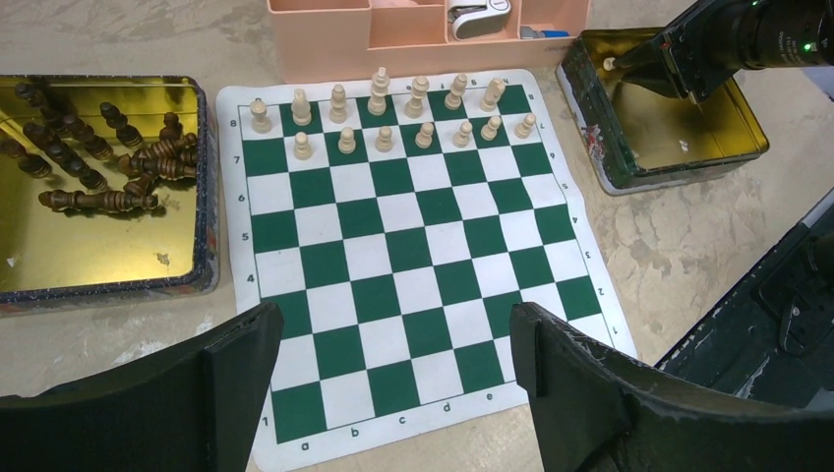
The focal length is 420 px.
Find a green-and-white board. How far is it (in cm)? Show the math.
Position in the image: (414, 256)
Endpoints: (235, 281), (594, 240)
Size in the image = √((594 − 235)² + (281 − 240)²) = 361 px
Real size ≈ 33.0 cm
Depth = focal length × real size ÷ size in the image = 420 × 33.0 ÷ 361 = 38.4 cm
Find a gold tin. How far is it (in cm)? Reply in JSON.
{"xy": [98, 256], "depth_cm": 32.8}
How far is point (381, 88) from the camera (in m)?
0.383
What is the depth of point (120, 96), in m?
0.342
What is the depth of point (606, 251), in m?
0.415
